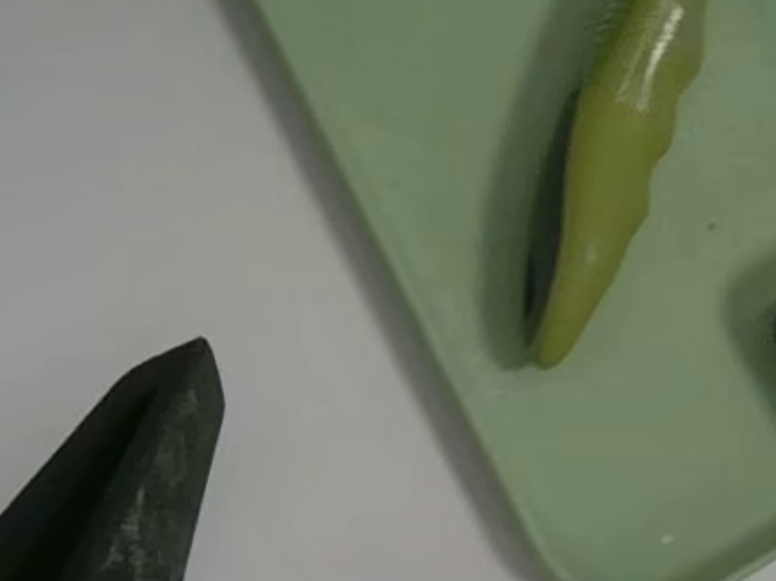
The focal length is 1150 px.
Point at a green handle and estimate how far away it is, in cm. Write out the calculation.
Location: (647, 66)
Endpoints: (572, 133), (656, 163)
Span in the image = √((656 - 572)² + (163 - 133)²) = 89 px
Real span ≈ 2.3 cm
Depth = focal length · real span / span in the image = 1150 · 2.3 / 89 = 29.7 cm
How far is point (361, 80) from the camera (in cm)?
29.9
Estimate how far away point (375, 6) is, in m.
0.302
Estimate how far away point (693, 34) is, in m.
0.294
